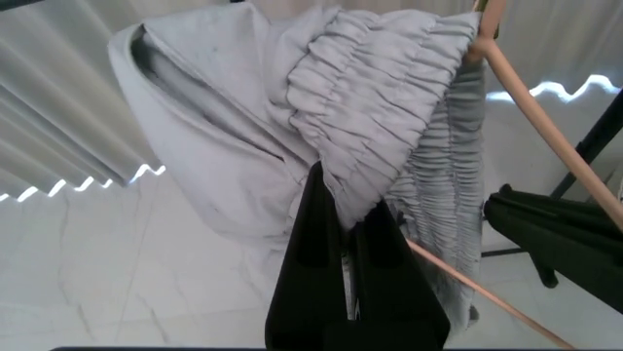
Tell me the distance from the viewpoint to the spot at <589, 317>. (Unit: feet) 3.3 ft
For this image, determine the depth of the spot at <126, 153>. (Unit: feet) 5.4 ft
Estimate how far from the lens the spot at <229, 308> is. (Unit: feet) 4.2 ft
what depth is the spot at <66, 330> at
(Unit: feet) 4.5 ft
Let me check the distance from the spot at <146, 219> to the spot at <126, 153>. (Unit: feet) 1.2 ft
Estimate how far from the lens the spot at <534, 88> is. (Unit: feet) 4.8 ft
